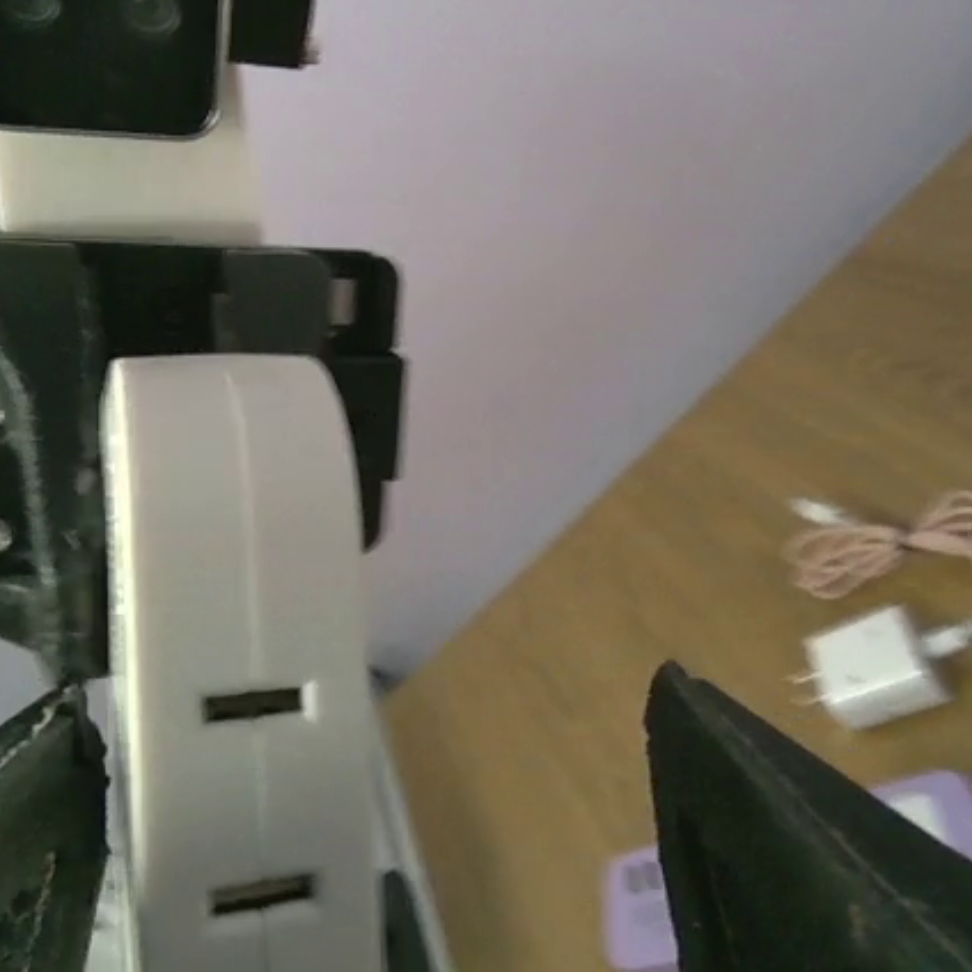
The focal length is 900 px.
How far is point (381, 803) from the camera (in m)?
0.611
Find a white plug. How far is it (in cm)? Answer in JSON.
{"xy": [872, 675], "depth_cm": 38.3}
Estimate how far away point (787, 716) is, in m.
0.429
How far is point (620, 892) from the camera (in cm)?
39.7
